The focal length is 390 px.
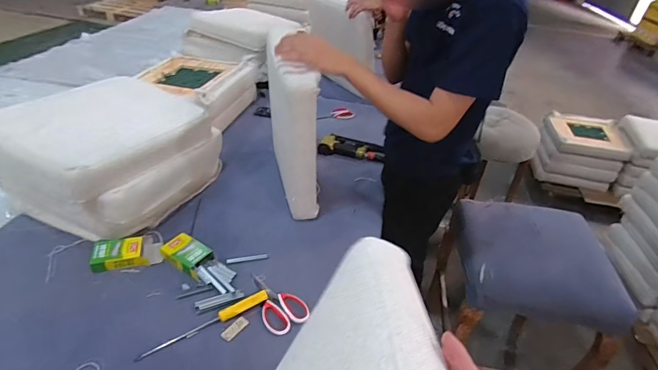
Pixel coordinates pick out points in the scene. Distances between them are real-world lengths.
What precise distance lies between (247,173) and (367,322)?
943mm

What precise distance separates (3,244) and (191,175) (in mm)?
472

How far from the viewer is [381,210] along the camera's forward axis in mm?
1220

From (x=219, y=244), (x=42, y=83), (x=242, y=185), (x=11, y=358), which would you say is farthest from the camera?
(x=42, y=83)

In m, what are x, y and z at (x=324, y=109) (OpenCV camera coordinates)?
(-0.020, -0.334, 1.717)

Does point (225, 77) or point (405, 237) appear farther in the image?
point (225, 77)

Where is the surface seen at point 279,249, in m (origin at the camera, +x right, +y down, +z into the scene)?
(-0.130, 0.172, 1.036)

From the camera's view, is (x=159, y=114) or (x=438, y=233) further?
(x=438, y=233)

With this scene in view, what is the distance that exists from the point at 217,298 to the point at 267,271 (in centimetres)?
13.9

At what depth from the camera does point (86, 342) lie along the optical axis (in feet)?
2.626

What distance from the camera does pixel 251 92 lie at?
170.9 centimetres

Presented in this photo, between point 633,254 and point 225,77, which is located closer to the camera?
point 225,77

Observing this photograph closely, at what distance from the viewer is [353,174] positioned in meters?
1.362

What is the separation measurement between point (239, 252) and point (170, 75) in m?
0.937

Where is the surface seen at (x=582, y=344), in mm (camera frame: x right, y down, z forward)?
(1129, 711, 1741)

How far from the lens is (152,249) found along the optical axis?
1.000 metres

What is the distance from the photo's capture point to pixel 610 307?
42.50 inches

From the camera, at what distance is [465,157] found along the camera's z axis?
1080mm

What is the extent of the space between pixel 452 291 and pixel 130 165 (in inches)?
46.43

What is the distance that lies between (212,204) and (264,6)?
1662mm

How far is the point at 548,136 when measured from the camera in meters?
2.421

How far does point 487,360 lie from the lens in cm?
172.6

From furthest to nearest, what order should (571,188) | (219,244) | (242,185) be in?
1. (571,188)
2. (242,185)
3. (219,244)
